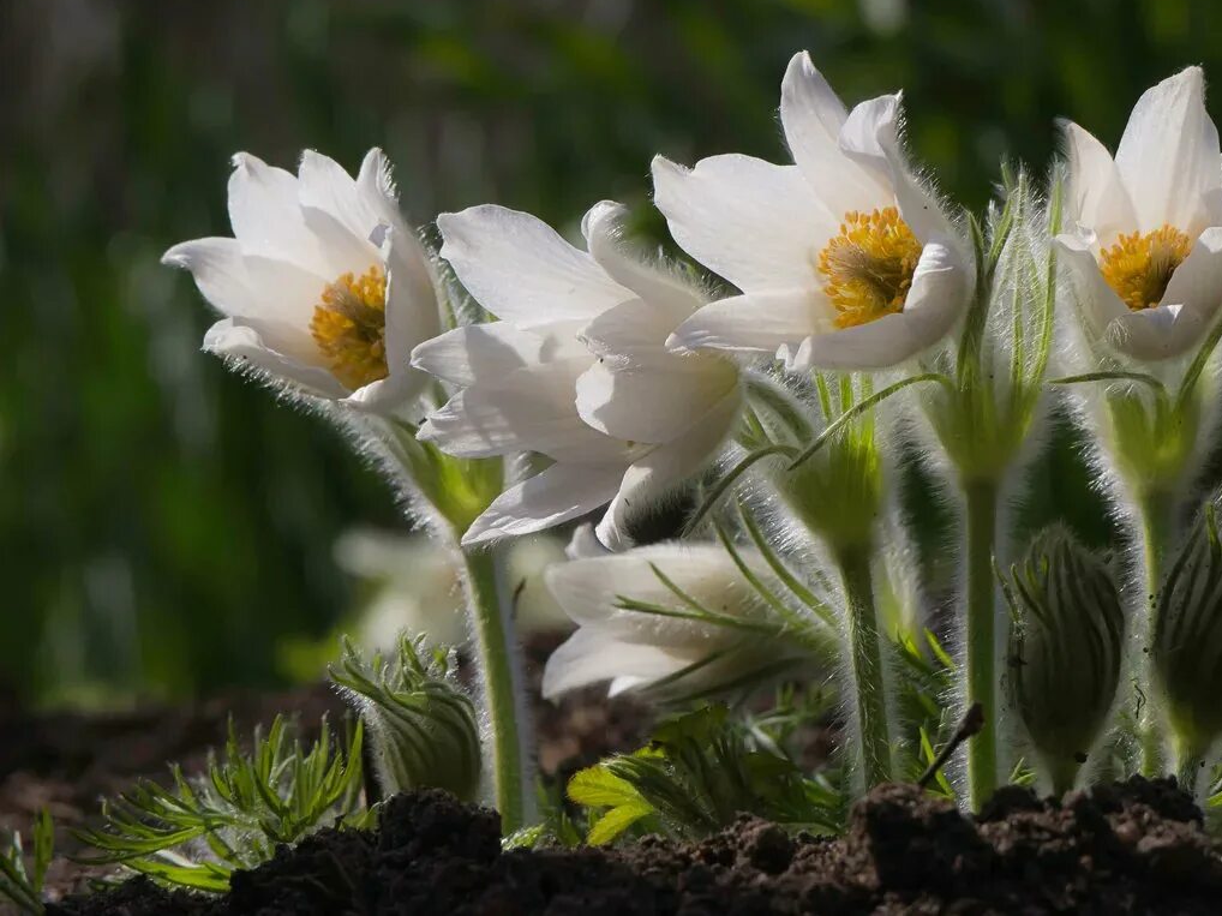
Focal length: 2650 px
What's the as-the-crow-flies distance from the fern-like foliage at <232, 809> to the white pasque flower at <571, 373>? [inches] 4.3 inches or so.
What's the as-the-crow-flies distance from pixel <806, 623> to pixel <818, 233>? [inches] 3.3 inches or so.
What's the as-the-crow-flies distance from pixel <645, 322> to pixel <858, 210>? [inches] 1.7 inches or so.
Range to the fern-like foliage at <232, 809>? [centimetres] 50.6 centimetres.
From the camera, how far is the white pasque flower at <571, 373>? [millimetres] The white pasque flower at <571, 373> sits about 485 millimetres away.
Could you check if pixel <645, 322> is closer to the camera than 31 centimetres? no
